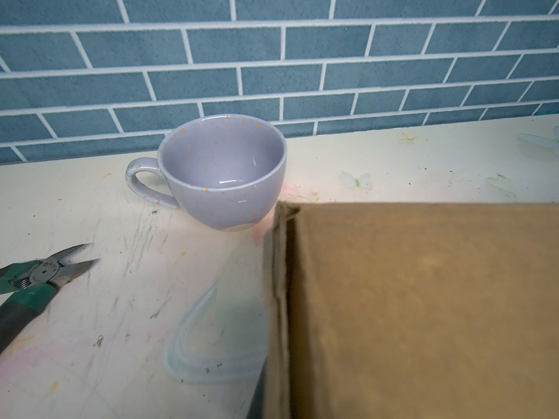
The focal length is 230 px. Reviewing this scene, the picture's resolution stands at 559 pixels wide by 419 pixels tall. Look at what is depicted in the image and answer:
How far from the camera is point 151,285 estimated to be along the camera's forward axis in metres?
0.215

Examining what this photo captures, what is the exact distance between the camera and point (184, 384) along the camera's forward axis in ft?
0.532

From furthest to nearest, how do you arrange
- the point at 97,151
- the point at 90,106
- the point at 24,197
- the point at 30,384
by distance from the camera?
the point at 97,151, the point at 90,106, the point at 24,197, the point at 30,384

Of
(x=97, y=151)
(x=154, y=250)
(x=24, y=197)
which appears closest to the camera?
(x=154, y=250)

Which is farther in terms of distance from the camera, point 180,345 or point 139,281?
point 139,281

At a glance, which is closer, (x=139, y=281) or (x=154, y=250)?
(x=139, y=281)

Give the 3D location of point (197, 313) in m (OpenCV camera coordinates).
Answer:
(-0.071, 0.085, 0.198)

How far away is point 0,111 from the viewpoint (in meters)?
0.329

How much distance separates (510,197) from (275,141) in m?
0.314

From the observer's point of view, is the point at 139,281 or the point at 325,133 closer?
the point at 139,281

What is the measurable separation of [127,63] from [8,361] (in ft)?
1.060

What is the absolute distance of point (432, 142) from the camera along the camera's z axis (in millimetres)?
390

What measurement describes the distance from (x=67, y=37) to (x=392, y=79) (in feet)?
1.464

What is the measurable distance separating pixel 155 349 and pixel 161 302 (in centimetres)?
3.7

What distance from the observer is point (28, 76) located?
0.312 metres

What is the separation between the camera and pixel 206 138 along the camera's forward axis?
0.882ft

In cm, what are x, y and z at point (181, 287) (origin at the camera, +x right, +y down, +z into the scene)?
(-9.1, 6.9, 21.4)

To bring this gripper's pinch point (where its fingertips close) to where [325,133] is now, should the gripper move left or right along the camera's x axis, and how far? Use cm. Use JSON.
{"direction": "right", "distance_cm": 8.5}

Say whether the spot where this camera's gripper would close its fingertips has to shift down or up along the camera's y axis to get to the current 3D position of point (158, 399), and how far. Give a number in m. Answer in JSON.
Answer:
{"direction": "down", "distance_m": 0.067}

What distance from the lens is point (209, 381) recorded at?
16.4cm

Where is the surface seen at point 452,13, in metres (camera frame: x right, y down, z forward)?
(0.243, -0.256, 0.354)

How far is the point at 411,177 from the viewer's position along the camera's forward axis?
33.0cm

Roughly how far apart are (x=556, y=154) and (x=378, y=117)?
10.65 inches

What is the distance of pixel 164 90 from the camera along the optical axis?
351mm

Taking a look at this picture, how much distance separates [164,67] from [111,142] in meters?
0.146

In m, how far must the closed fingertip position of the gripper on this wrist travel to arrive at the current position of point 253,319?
0.111

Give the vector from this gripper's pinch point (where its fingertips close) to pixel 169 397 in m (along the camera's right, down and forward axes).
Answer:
(-0.077, 0.066, 0.068)
